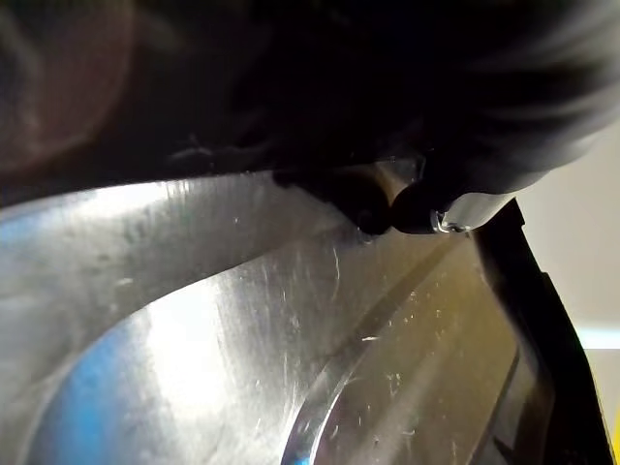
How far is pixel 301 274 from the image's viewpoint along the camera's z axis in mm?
105

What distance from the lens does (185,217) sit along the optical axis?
0.085 m

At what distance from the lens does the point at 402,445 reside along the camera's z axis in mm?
102

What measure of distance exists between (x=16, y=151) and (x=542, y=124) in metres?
0.114

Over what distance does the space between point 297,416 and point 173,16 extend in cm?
10.7

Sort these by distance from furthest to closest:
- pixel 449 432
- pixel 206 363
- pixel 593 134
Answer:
pixel 449 432, pixel 206 363, pixel 593 134

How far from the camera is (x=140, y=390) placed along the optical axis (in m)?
0.077

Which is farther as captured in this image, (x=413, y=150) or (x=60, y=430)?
(x=413, y=150)

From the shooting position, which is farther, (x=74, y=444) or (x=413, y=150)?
(x=413, y=150)

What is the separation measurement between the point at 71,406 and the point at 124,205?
49 mm

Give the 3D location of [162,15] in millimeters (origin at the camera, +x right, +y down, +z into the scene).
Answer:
(-35, -52, 67)

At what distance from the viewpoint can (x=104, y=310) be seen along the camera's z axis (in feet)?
0.242

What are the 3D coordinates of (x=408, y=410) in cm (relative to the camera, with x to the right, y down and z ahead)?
(3.6, 6.6, 11.4)

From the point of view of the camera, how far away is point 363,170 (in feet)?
0.410

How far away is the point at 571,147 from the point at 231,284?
3.78 inches

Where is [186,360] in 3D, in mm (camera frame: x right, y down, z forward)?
(-37, 34, 84)

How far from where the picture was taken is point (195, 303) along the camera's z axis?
8.6 centimetres

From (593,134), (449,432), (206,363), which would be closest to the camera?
(593,134)

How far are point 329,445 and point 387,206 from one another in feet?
0.305

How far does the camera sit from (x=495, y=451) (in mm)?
155

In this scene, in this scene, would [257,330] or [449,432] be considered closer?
[257,330]

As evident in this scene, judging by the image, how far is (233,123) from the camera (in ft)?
0.289

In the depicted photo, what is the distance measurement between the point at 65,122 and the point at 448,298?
0.152 meters
